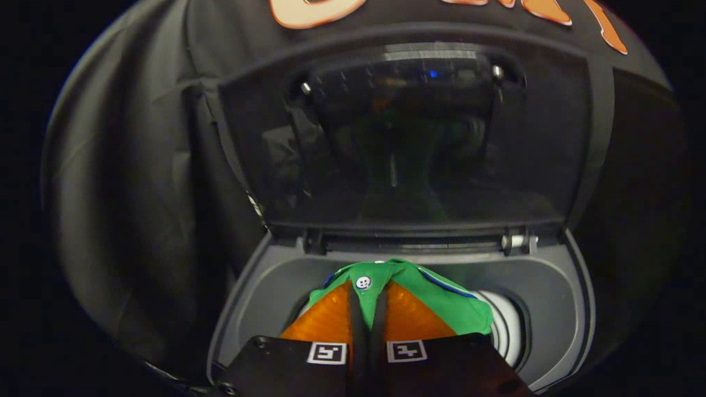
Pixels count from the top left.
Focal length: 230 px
- point (x=442, y=268) z distance from camera: 263 mm
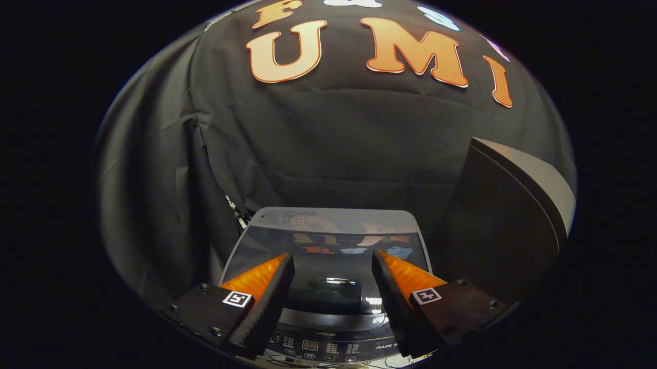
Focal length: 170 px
- point (x=322, y=170) z distance from camera: 662 mm
